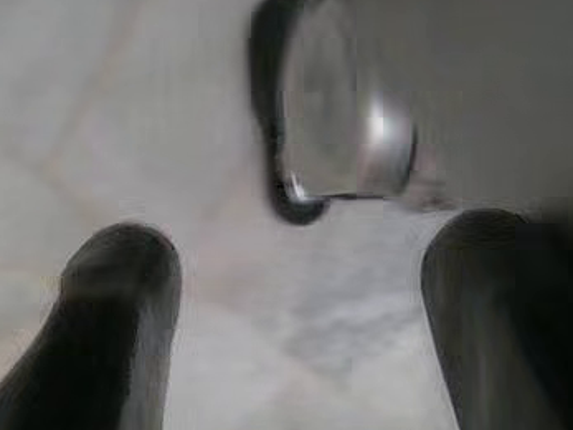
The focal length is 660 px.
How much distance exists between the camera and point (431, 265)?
10.1 cm

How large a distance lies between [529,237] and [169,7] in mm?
498

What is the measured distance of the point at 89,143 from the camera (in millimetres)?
564

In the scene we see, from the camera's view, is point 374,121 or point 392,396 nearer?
point 374,121

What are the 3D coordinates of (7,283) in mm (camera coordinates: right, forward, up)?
(-253, 589, -62)

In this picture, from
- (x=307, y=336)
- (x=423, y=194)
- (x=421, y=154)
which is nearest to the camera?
(x=421, y=154)

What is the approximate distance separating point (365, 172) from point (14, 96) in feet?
1.383

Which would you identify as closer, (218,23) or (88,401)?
(88,401)

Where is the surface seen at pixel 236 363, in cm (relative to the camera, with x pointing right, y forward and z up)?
(-4.7, 62.8, -14.0)

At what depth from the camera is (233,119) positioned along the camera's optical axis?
0.569 metres

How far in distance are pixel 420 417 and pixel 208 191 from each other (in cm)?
30.8

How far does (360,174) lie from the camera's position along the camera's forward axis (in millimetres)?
227

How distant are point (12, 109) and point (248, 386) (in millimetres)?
330

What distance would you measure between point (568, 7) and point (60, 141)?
506mm

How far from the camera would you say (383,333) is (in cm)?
63.3

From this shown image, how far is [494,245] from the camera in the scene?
9.1 cm

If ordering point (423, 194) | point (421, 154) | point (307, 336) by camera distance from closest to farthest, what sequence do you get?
point (421, 154) < point (423, 194) < point (307, 336)

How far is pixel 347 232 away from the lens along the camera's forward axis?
60.4 centimetres

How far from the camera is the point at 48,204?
0.574m

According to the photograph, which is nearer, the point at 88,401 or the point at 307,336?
the point at 88,401

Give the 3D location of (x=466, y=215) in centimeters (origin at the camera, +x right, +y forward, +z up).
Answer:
(2.7, 10.2, 0.0)

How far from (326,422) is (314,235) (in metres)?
0.192

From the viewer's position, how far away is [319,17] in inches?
9.29
